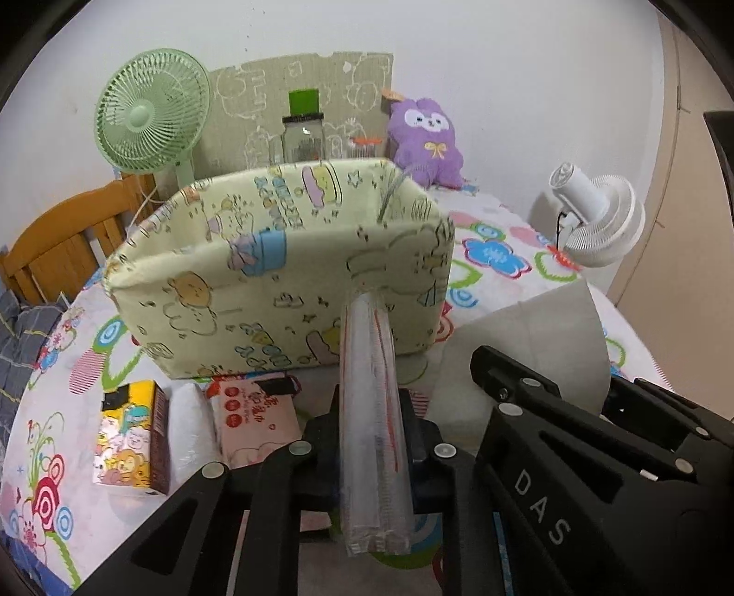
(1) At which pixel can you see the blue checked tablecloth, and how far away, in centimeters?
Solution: Not in frame.
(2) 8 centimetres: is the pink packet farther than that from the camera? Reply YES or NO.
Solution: YES.
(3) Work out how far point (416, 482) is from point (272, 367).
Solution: Approx. 13.1 centimetres.
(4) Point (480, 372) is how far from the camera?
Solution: Approx. 12.0 centimetres.
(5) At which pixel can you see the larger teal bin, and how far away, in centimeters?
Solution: Can't see any larger teal bin.
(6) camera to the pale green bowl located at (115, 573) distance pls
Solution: Pale green bowl not visible.
